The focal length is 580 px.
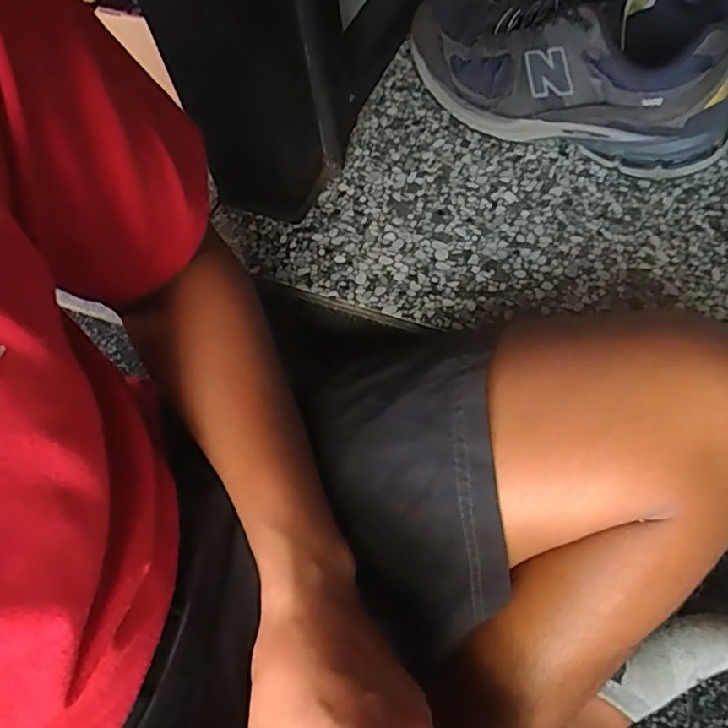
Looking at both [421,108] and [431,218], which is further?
[421,108]

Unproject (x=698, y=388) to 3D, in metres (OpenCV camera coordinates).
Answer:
(0.176, 0.013, 0.300)

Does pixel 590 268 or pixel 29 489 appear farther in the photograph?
pixel 590 268

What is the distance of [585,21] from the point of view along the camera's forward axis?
0.439m

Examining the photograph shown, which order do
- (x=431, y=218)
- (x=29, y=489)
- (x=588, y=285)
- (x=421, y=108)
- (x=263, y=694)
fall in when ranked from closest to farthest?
(x=29, y=489) → (x=263, y=694) → (x=588, y=285) → (x=431, y=218) → (x=421, y=108)

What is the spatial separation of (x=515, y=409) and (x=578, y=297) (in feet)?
0.531

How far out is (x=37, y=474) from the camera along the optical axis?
0.758 ft

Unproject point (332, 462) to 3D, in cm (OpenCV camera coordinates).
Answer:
(-1.9, 6.1, 36.0)

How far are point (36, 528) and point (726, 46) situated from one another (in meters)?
0.508

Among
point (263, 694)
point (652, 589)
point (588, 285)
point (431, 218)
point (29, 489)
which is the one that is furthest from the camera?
point (431, 218)

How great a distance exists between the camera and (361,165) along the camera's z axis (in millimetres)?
541

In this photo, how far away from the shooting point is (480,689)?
0.369m

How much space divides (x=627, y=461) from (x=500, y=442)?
0.068m

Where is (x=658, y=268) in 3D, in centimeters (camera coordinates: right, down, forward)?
(23.0, -7.5, 44.8)

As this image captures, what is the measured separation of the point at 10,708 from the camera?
0.746ft

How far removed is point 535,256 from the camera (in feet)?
1.528

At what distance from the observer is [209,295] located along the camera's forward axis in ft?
1.191

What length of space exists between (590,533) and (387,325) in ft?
0.710

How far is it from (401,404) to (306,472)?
0.070 metres

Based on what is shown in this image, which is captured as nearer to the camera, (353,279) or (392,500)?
(392,500)

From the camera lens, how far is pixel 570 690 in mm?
341

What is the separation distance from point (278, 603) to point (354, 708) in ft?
0.203

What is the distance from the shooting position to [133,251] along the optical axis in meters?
0.309
